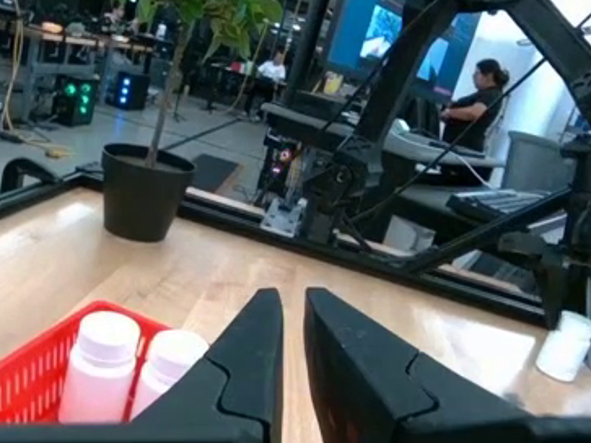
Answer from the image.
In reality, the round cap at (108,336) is 35 mm wide.
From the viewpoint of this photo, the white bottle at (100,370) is 297 mm away.
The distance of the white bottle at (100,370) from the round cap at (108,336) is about 19 mm.
